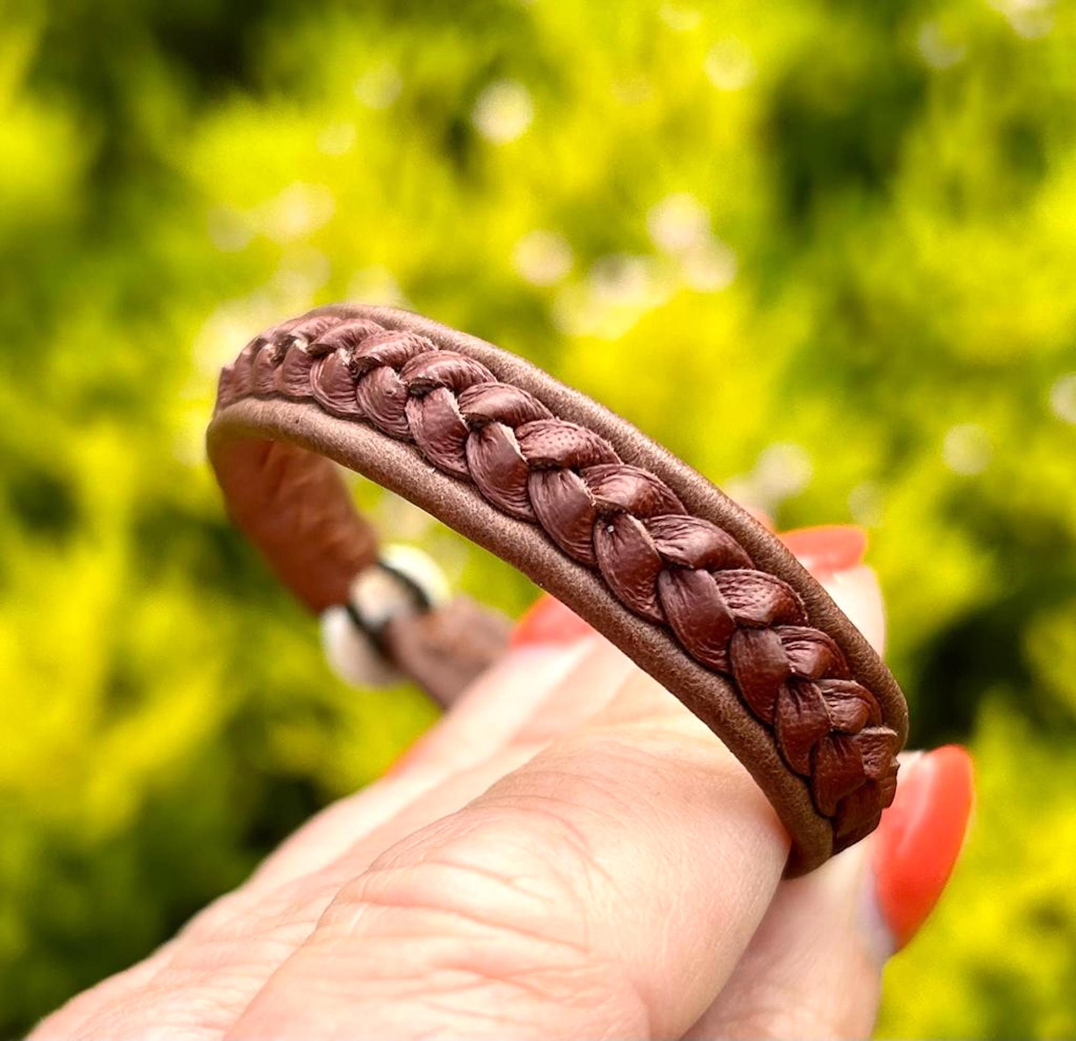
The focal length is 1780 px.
What distance separates the brown leather bracelet at column 564, row 541 from the camera (inches)? Return JSON. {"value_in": 5}
